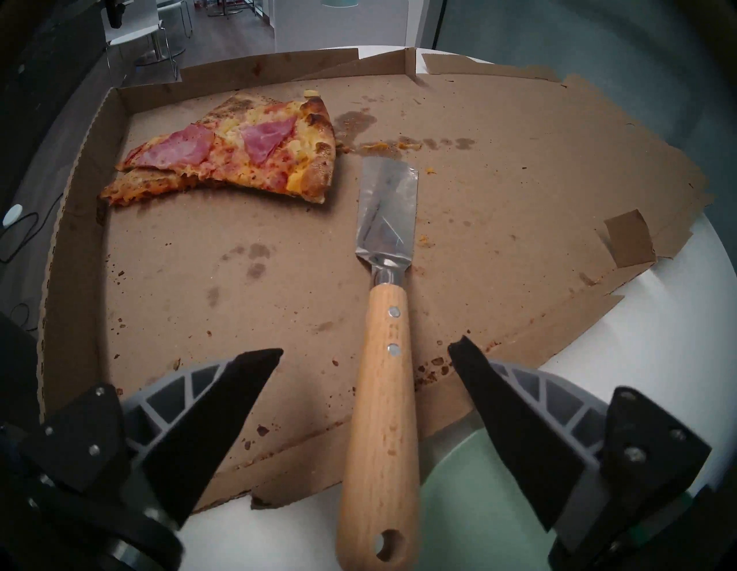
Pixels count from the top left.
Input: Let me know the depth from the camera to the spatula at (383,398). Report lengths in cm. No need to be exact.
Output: ~10cm.
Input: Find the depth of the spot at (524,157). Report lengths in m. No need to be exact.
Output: ~0.31m.
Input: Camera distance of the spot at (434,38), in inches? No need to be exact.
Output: ~38in.
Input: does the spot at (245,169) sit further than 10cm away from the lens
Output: Yep.
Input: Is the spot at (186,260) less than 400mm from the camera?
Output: Yep.
